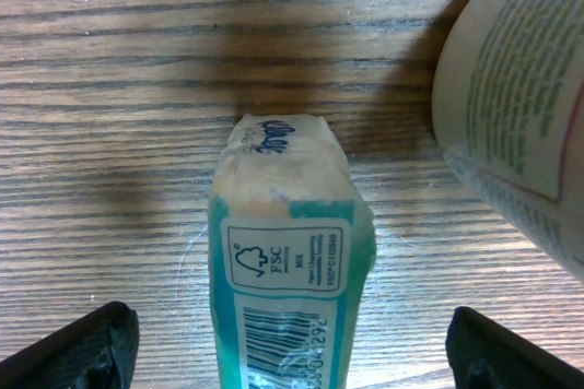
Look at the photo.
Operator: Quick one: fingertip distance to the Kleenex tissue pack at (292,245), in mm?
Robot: 51 mm
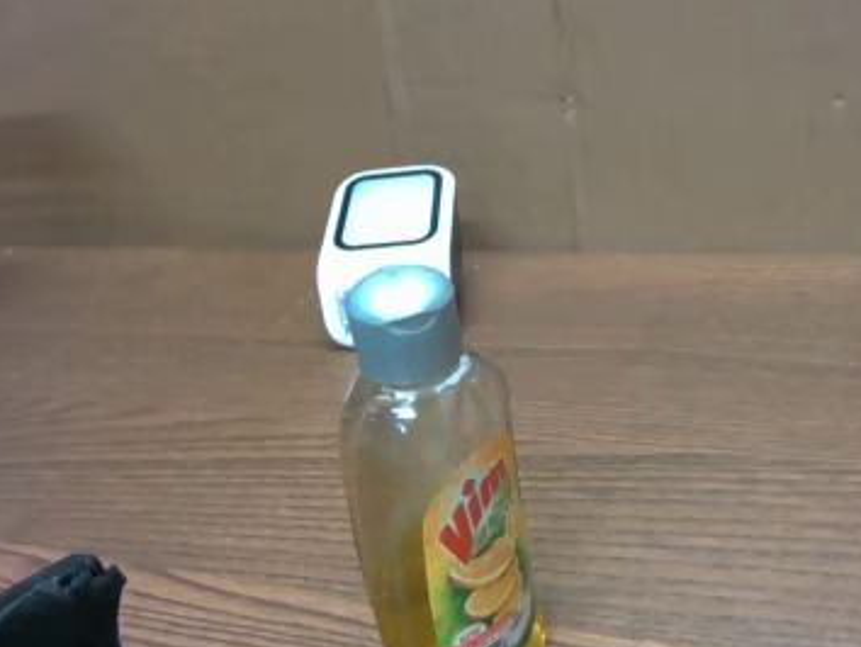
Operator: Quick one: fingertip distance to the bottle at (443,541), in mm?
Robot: 144 mm
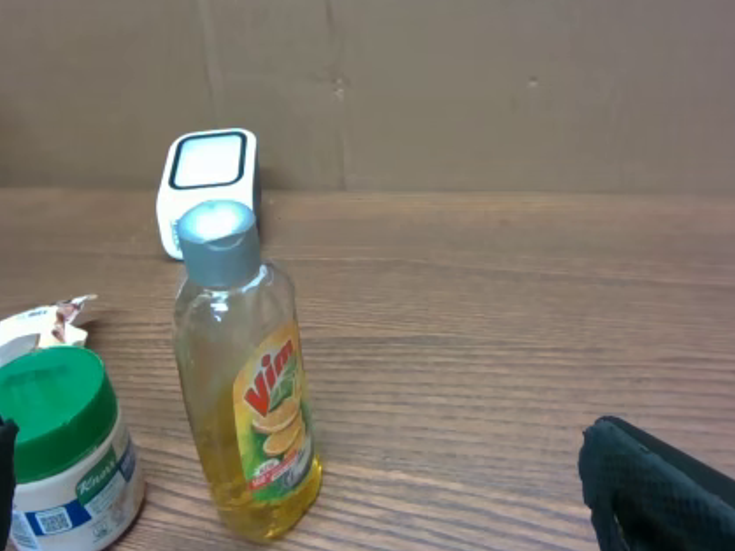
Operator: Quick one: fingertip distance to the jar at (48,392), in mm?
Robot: 208 mm
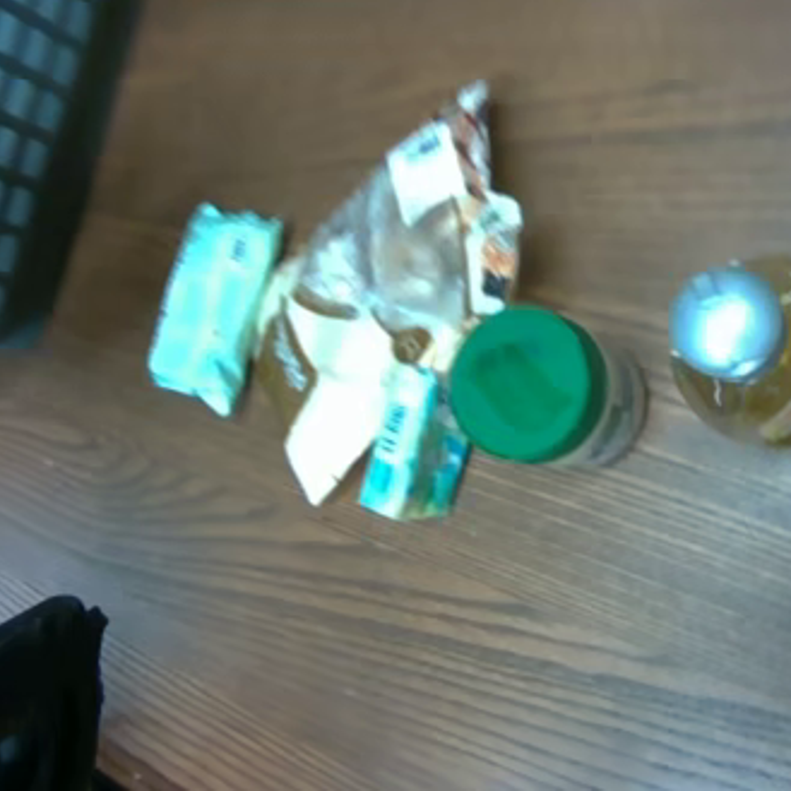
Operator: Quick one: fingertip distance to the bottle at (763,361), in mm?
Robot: 141 mm
